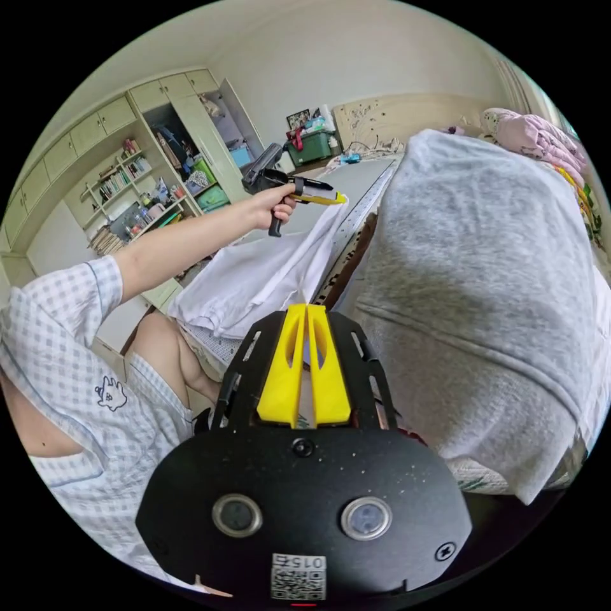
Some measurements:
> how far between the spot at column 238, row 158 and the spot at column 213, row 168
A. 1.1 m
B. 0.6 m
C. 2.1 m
B
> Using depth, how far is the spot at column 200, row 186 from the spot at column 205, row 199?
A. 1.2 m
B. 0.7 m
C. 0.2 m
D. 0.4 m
C
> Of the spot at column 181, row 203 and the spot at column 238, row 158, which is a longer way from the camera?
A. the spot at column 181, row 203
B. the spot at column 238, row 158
B
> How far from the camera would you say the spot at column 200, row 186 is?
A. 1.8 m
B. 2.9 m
A
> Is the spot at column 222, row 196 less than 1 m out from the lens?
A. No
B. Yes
A
